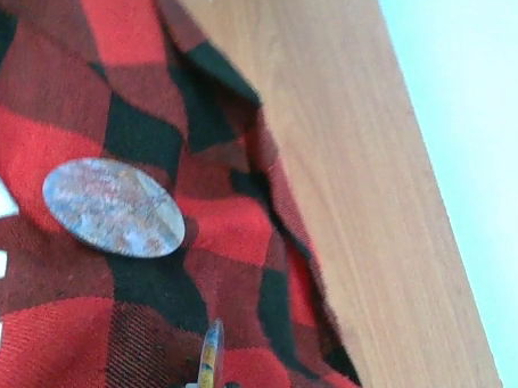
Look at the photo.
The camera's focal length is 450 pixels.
To reach the pale round disc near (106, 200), does the garment near (17, 358) need to go left or right, judging by the image?
Answer:
right
Quick check: is the pale round disc less than 4 inches wide? (Y/N)
Answer:
Y
To land on the pale round disc, should the garment near (17, 358) move up or down on screen?
Answer:
up
